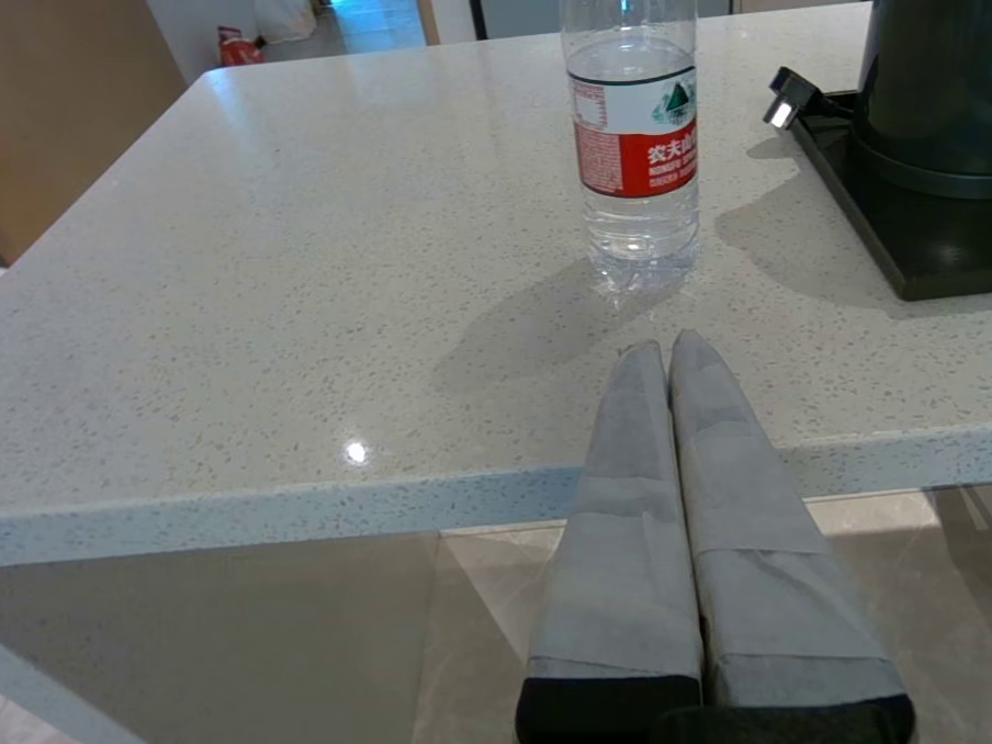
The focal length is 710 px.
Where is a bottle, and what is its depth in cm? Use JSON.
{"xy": [626, 36], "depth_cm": 29.7}
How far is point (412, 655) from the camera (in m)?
1.155
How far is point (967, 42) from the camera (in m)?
0.379
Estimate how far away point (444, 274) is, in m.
0.421
